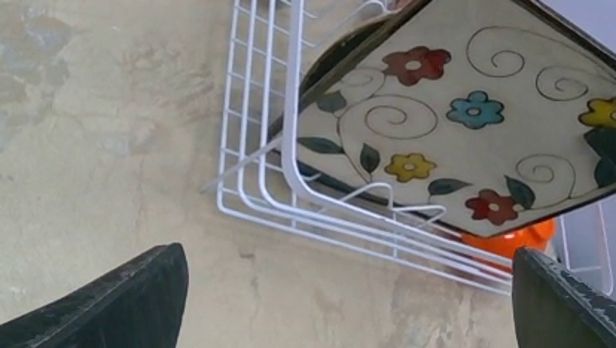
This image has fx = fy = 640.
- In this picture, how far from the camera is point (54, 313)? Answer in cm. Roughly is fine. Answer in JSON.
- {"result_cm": 11}
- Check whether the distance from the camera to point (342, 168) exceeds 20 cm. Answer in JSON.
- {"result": true}
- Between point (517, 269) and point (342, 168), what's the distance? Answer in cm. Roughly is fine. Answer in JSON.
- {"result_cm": 34}
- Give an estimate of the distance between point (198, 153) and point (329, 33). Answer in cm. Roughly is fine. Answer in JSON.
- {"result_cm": 20}
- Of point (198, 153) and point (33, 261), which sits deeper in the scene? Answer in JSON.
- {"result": "point (198, 153)"}
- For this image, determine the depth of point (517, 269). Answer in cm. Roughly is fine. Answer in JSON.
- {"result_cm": 14}
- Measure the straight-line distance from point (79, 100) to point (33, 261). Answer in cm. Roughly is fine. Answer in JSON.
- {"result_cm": 10}
